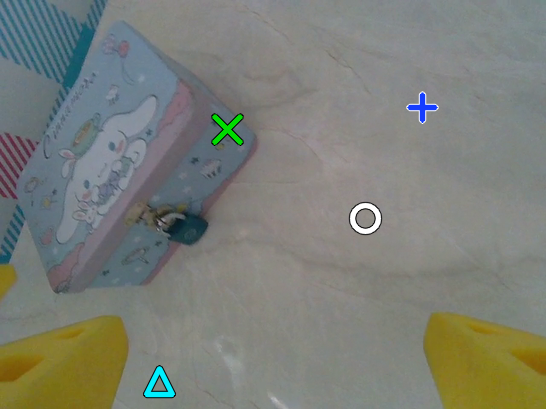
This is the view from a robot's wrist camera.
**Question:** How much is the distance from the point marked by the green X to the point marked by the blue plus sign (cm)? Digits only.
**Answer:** 12.5

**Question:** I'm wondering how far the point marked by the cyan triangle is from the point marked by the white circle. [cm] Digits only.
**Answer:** 21.4

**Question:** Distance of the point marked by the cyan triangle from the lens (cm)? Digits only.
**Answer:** 27.4

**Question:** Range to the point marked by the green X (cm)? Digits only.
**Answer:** 22.9

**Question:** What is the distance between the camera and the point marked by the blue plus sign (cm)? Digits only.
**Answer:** 20.2

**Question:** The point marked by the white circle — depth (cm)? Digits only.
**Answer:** 21.0

